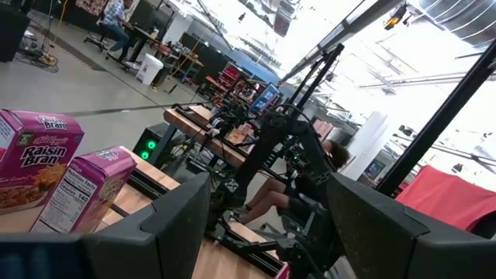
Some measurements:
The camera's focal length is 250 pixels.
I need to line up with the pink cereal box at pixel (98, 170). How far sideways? left by 6.8 in
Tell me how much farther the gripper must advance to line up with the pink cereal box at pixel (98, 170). 5.6 in
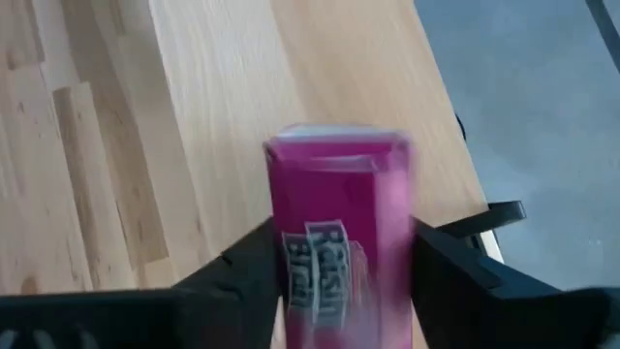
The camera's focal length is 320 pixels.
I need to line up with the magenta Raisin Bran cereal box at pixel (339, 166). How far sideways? left by 0.2 in
